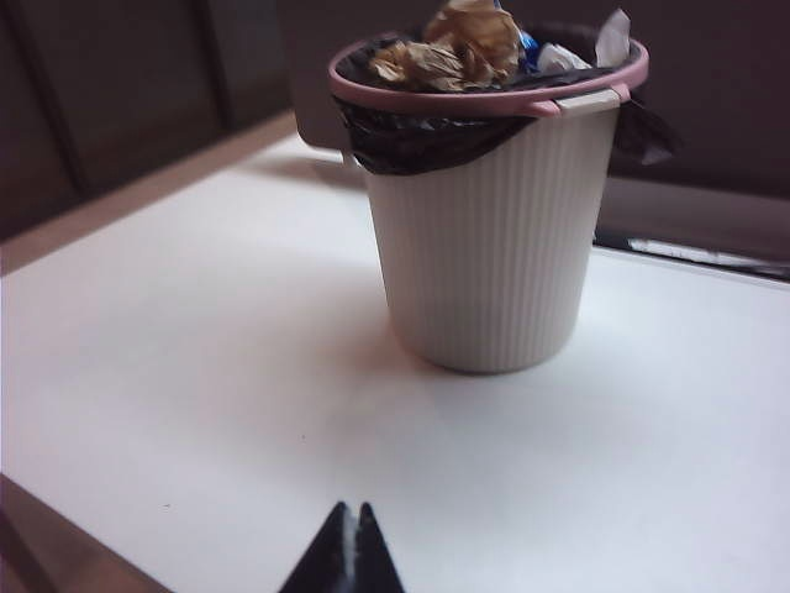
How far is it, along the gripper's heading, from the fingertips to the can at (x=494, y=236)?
12.6 inches.
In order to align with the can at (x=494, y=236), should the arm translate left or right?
Right.
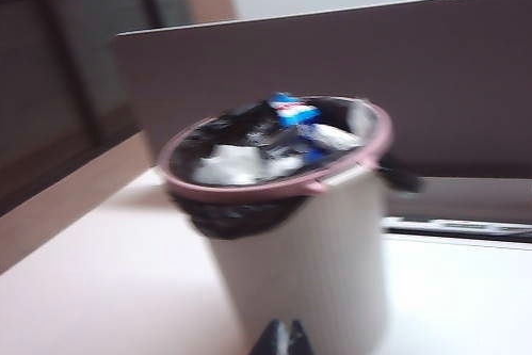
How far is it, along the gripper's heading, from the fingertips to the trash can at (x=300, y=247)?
10.9 inches.
